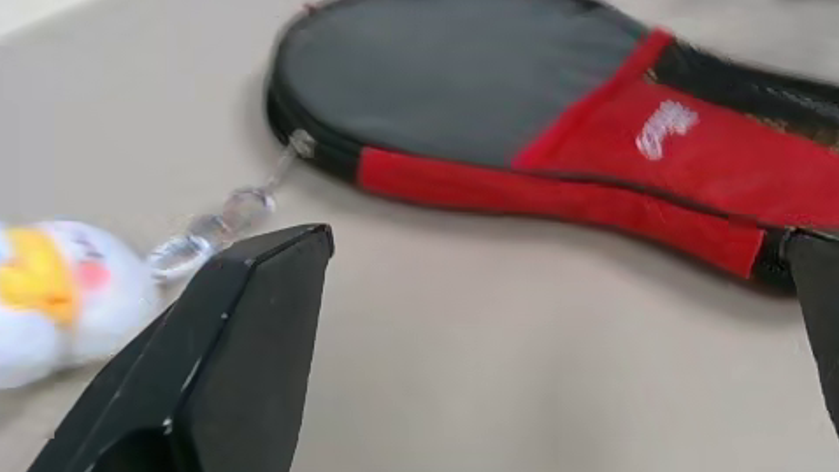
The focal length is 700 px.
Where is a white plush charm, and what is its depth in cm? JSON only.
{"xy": [44, 299], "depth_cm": 19.2}
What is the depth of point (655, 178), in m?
0.242
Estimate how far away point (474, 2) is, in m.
0.376
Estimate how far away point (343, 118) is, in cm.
28.6
